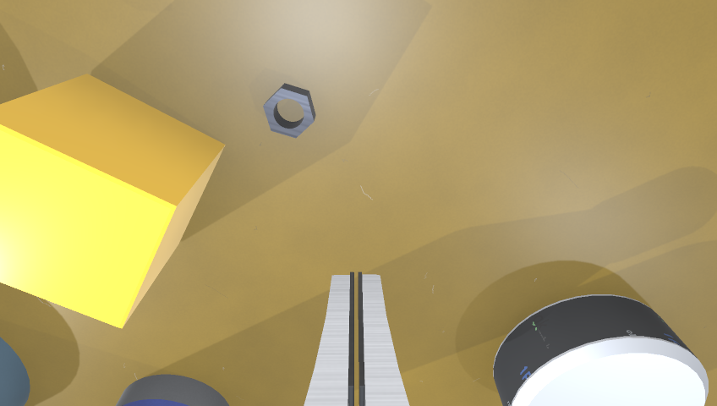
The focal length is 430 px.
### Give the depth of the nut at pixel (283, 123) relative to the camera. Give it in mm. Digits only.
158

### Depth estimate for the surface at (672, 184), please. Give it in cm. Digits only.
17.6

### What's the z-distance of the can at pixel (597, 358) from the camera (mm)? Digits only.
172

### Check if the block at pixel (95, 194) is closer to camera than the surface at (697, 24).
Yes.

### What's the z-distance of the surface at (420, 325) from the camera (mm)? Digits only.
210

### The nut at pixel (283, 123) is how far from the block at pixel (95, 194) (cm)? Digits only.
6.5

